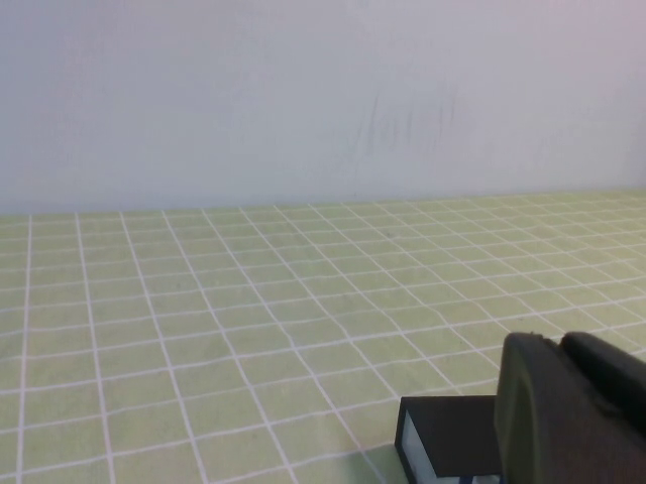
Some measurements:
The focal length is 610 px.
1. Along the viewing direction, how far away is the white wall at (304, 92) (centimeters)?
77.3
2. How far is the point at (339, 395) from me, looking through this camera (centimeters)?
43.1
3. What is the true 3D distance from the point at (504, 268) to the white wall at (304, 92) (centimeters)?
32.8
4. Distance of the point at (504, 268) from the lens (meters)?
0.685
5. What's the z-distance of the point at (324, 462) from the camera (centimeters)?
36.7
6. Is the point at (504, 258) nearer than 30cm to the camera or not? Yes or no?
no
